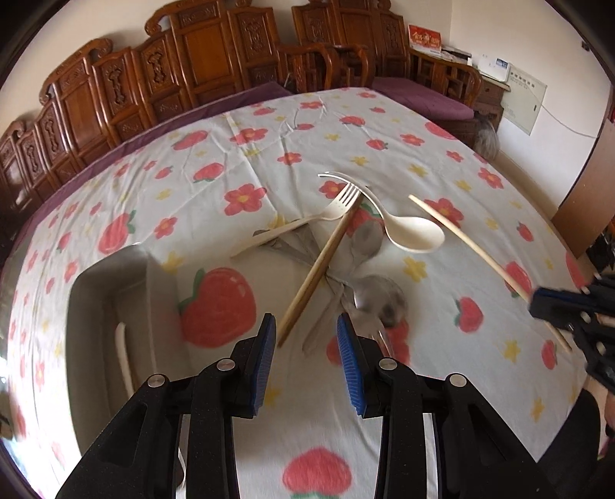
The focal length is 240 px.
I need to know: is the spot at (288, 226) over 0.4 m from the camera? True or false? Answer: False
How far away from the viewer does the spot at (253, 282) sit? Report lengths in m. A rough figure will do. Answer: 0.21
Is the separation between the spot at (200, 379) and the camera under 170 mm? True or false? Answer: True
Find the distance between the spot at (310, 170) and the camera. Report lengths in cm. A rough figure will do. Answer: 30
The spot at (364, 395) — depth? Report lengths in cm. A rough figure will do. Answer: 7
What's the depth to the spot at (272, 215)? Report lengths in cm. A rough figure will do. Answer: 26
